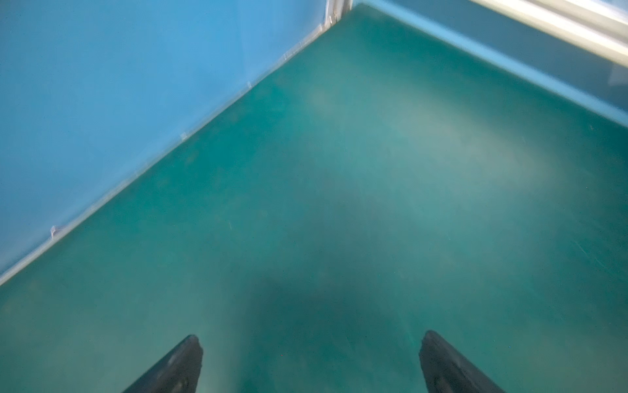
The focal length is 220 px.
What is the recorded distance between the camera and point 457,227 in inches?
8.14

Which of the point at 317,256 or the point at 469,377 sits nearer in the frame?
the point at 469,377

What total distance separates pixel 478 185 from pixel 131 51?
0.348 metres

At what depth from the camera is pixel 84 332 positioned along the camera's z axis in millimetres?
142

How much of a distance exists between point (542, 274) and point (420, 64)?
28.3 centimetres

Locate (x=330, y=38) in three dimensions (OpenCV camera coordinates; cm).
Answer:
(2.9, -23.5, 32.2)

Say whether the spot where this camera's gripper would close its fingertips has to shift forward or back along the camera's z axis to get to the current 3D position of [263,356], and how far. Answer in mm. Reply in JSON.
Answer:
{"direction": "forward", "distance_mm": 53}

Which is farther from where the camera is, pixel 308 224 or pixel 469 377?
pixel 308 224

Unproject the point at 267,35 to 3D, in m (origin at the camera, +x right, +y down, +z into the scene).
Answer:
(-0.060, -0.224, 0.301)

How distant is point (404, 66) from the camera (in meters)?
0.310

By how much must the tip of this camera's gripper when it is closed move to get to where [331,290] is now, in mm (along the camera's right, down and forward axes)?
(17, 7, 76)

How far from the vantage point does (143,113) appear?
21.1 centimetres

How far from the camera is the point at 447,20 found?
0.335 metres

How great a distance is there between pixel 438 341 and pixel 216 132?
238 mm

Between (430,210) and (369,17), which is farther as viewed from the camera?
(369,17)

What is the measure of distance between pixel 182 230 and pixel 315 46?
0.950 feet

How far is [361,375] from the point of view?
5.86 inches

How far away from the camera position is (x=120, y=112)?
19.7 cm

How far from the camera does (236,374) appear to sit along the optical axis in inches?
5.58

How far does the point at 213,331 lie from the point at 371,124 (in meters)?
0.241

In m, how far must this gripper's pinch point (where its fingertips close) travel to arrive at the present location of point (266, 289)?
0.079

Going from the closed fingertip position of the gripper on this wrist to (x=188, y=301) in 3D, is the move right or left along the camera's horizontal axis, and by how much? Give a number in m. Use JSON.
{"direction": "left", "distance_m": 0.087}

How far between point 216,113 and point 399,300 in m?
0.247

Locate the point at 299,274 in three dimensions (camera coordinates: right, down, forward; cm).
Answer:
(-0.9, 4.8, 17.3)

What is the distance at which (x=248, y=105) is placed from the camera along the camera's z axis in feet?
0.810

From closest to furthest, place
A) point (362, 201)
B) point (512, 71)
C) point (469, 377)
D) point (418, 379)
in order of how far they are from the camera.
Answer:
1. point (469, 377)
2. point (418, 379)
3. point (362, 201)
4. point (512, 71)

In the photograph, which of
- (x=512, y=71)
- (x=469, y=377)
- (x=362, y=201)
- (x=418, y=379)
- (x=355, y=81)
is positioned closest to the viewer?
(x=469, y=377)
